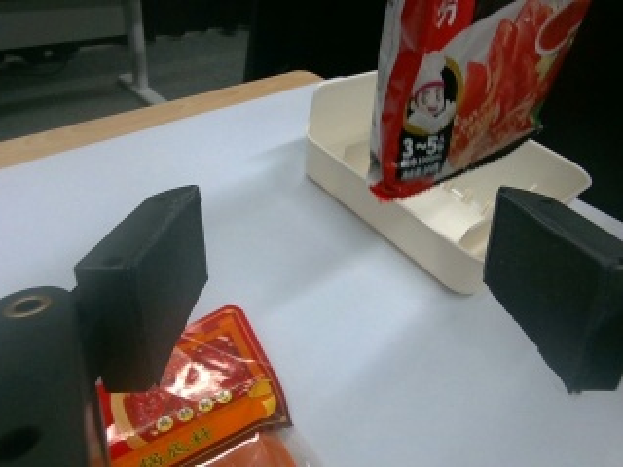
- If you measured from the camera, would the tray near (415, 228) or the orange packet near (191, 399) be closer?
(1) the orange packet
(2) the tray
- 1
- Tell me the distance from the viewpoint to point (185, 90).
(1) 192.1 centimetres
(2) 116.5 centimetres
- 1
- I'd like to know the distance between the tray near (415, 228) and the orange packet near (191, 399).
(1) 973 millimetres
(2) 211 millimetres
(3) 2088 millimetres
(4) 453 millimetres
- 2
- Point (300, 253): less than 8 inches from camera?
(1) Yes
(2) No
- 2
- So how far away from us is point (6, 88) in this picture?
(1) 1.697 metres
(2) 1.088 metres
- 1
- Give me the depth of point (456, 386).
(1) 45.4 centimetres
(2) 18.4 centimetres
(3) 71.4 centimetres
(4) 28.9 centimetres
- 4
